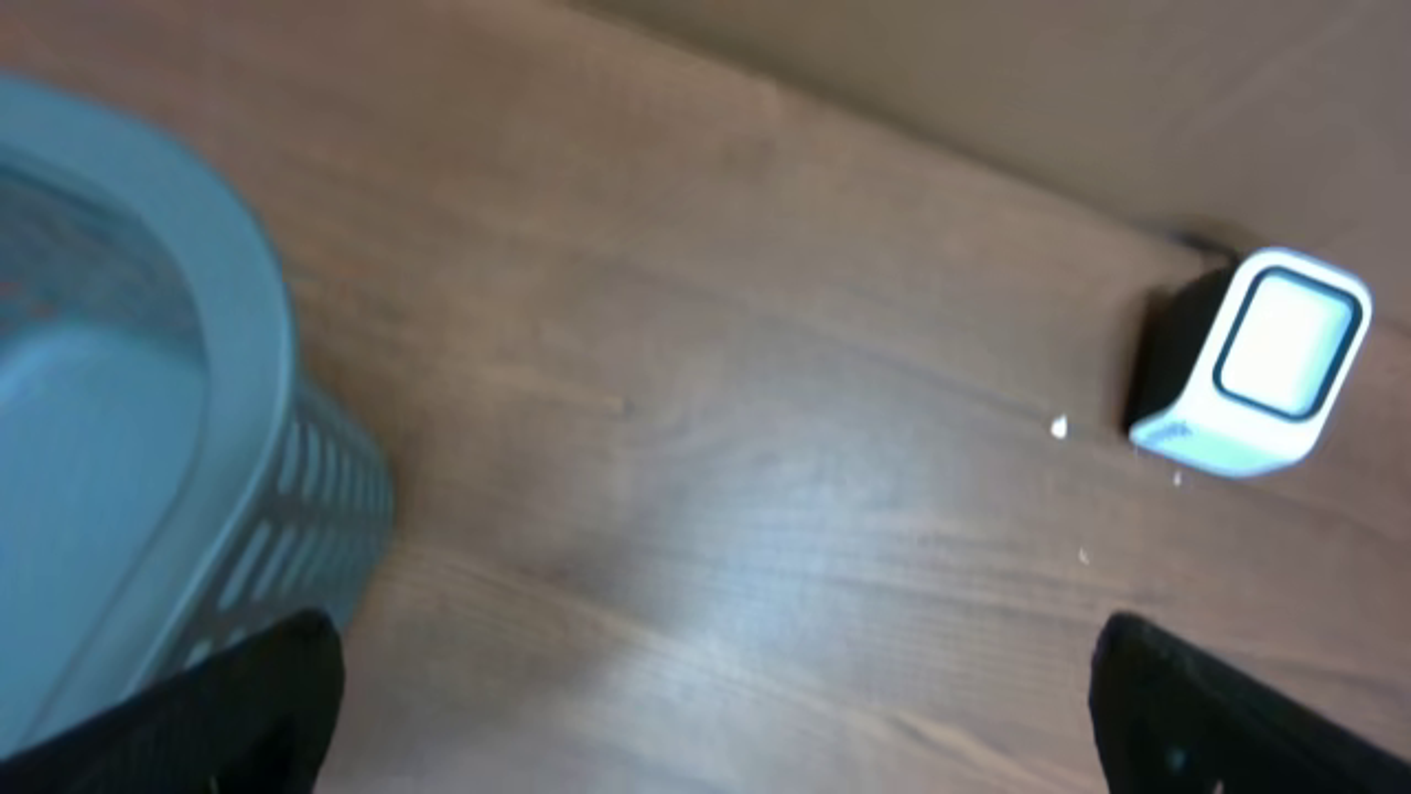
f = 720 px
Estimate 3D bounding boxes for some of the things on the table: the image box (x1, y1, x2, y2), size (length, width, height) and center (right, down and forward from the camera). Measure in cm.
- white and black cube: [1129, 247, 1371, 476]; [12.0, 9.2, 9.2]; [33.8, -1.6, 45.3] cm

